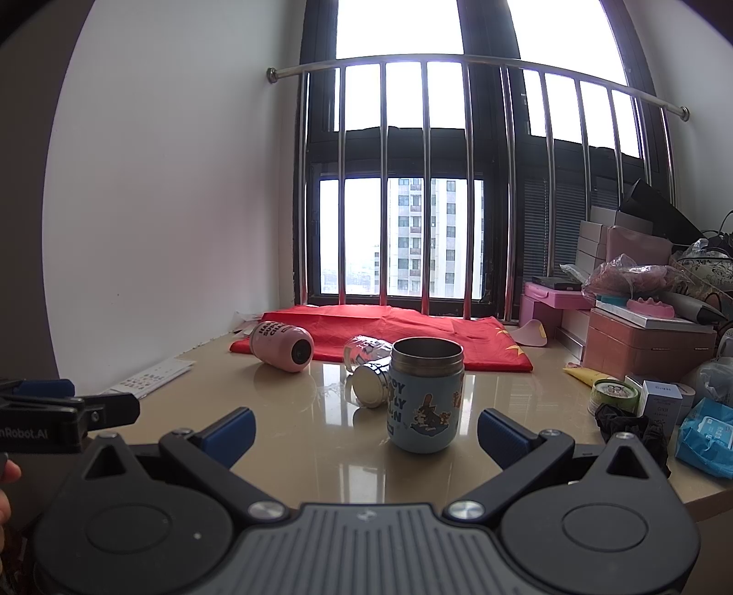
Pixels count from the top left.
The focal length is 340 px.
* **further back: the blue printed cup at (425, 396) or the steel cup at (369, 383):** the steel cup
* **more distant of the pink cup at (282, 347) / the tape roll at (614, 396):** the pink cup
* **gripper opening for the blue printed cup at (425, 396):** 7.7 centimetres
